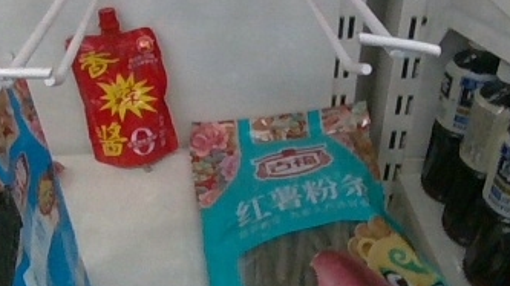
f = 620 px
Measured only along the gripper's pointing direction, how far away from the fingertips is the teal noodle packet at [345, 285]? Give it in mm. 245 millimetres in the pointing direction.
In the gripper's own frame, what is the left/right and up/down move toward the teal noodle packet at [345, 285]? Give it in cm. The in-plane displacement from the gripper axis to the teal noodle packet at [345, 285] amounts to 9.4 centimetres to the right and 30.1 centimetres down.
